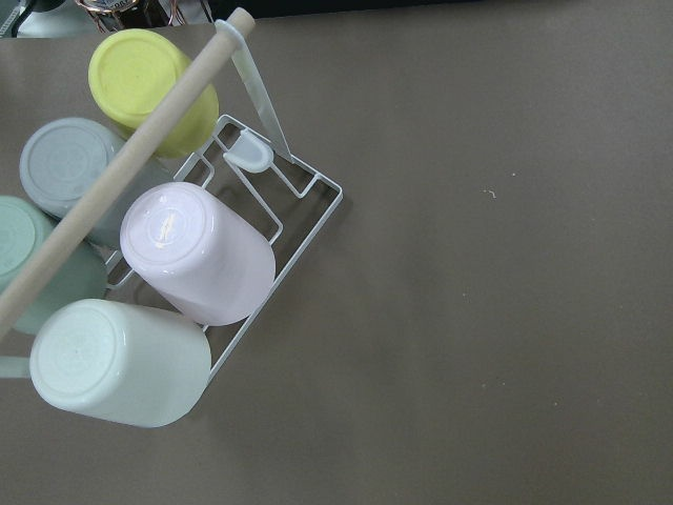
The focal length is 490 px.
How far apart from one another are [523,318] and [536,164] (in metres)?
0.133

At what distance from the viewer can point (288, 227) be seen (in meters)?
0.416

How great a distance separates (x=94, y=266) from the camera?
0.285m

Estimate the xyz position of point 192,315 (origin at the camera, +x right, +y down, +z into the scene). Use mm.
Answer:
(-88, 36, 297)

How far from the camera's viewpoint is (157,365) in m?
0.263

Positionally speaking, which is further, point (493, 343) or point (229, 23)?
point (493, 343)

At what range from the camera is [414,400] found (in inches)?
15.10

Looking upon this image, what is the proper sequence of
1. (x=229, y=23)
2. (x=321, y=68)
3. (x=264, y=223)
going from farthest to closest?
1. (x=321, y=68)
2. (x=264, y=223)
3. (x=229, y=23)

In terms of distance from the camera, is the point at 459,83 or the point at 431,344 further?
the point at 459,83

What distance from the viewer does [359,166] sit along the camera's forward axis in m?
0.426

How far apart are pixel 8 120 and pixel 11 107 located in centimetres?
1.3

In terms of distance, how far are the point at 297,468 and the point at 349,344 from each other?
0.337 feet

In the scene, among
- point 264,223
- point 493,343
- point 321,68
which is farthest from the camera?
point 321,68

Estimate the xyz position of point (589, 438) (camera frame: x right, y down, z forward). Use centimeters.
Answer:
(19.3, 14.0, 37.2)

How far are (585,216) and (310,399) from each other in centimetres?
27.2

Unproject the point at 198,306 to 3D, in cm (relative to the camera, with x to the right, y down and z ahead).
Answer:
(-8.1, 3.0, 28.4)

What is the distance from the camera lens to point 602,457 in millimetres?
369

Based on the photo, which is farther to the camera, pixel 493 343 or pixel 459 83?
pixel 459 83

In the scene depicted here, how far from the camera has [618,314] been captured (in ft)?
1.281

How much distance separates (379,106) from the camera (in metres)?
0.437

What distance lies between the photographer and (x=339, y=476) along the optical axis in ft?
1.229

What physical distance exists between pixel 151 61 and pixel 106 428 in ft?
0.951

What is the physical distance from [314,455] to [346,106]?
0.295m
